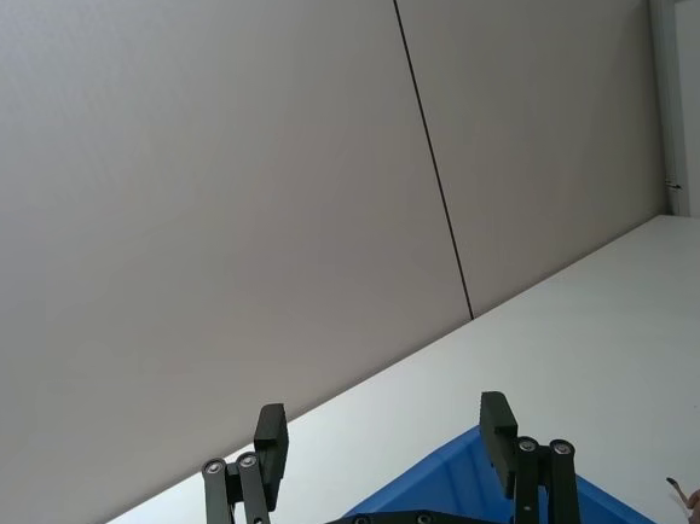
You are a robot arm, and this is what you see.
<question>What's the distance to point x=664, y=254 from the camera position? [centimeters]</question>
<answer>About 68.3 centimeters</answer>
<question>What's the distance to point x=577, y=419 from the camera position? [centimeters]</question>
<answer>About 44.0 centimeters</answer>
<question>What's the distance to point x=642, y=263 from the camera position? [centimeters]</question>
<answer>About 67.5 centimeters</answer>
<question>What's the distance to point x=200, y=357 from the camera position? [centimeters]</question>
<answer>About 52.0 centimeters</answer>
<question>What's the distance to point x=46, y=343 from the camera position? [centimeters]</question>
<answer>About 45.4 centimeters</answer>
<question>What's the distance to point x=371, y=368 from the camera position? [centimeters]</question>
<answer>About 62.3 centimeters</answer>
